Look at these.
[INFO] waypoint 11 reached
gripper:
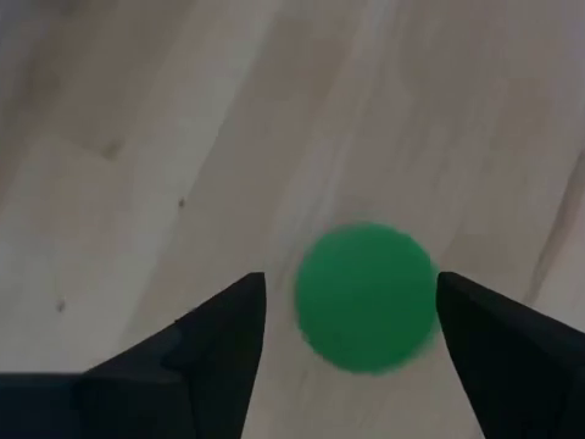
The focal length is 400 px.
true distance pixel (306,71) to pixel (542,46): 13 centimetres
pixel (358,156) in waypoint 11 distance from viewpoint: 21 centimetres
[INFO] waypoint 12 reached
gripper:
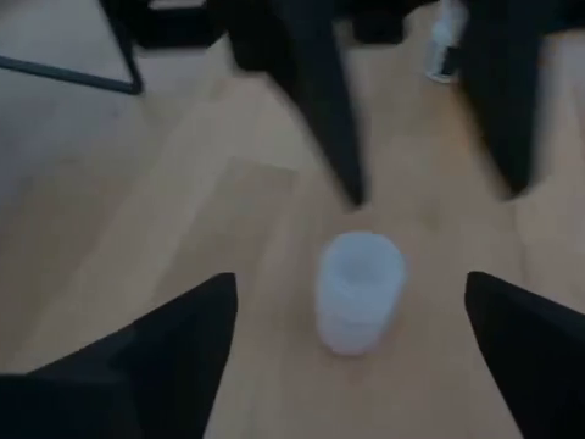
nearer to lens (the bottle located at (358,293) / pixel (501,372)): pixel (501,372)
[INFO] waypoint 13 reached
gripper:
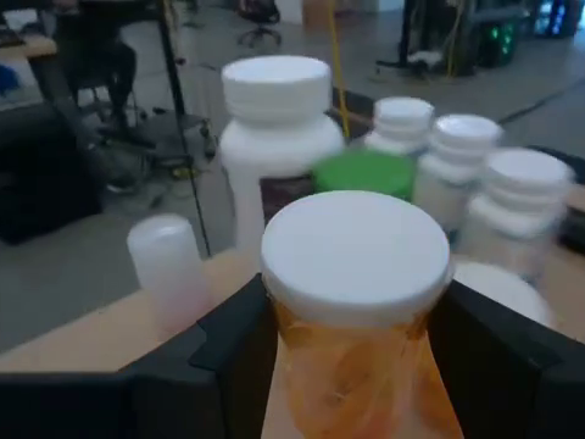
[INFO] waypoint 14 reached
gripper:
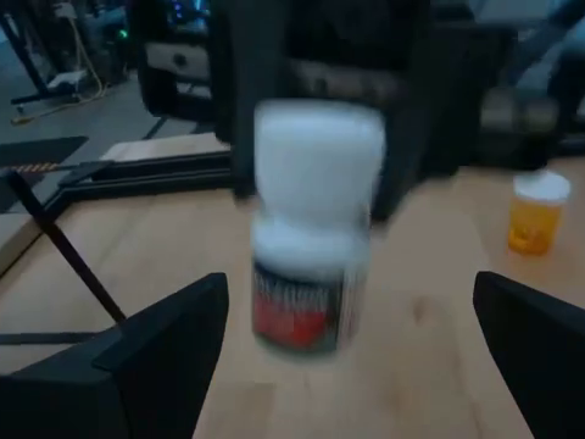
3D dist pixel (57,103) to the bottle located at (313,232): 448 centimetres
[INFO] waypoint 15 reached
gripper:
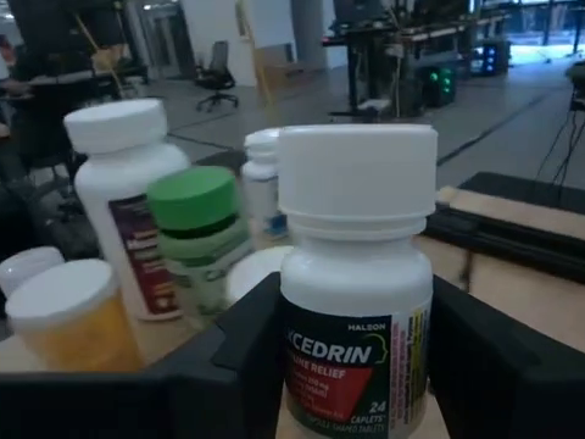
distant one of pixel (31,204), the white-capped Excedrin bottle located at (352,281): pixel (31,204)
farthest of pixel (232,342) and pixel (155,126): pixel (155,126)
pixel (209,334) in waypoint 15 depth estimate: 7 centimetres
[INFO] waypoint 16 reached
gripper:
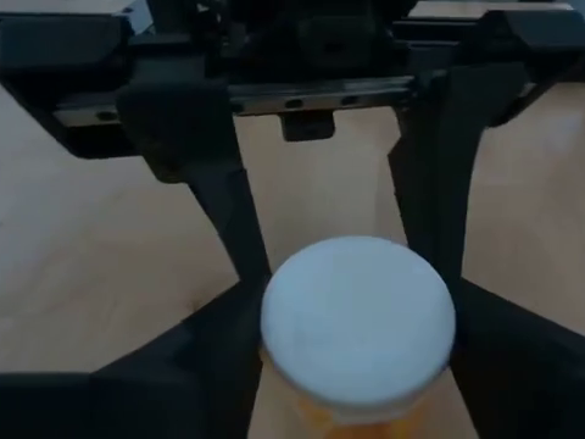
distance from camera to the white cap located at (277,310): 9 centimetres
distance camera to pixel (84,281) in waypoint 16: 18 centimetres
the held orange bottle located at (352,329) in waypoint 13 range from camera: 8 centimetres
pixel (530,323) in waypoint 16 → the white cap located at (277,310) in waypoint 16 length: 5 centimetres
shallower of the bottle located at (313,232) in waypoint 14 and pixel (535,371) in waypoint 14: pixel (535,371) in waypoint 14
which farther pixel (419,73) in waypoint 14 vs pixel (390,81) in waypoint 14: pixel (390,81) in waypoint 14
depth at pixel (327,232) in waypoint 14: 10 centimetres
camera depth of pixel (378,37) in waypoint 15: 425 centimetres
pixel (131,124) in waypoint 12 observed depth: 29 centimetres
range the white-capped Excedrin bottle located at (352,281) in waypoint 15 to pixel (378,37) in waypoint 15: 472 centimetres
